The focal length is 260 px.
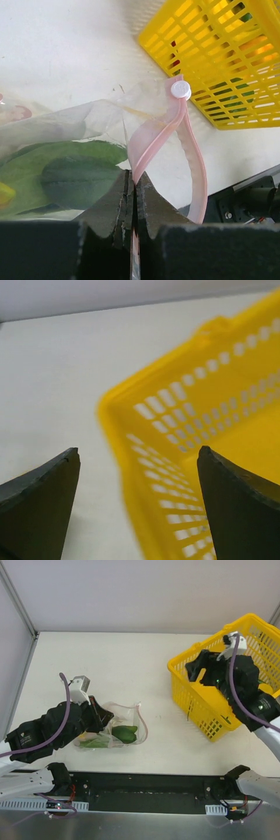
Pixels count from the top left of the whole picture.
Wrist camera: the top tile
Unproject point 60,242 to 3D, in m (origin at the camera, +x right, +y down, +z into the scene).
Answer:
(-0.010, 0.013, 0.032)

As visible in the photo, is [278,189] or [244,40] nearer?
[244,40]

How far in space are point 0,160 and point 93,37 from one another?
9.97 inches

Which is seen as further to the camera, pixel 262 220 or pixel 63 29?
pixel 262 220

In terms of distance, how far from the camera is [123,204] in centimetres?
9.4

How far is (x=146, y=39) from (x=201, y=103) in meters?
0.154

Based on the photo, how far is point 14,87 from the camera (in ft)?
1.172

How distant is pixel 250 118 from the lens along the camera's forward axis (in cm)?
46.3

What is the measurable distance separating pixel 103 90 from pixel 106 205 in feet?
1.164

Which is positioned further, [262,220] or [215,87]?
[262,220]

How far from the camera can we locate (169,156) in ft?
1.575

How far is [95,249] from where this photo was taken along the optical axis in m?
0.043

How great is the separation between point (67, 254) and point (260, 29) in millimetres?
347

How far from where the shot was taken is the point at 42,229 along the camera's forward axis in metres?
0.033

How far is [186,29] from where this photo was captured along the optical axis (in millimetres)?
379

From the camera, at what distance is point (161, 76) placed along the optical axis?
19.42 inches

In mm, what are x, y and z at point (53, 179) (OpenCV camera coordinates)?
(-95, 43, 284)
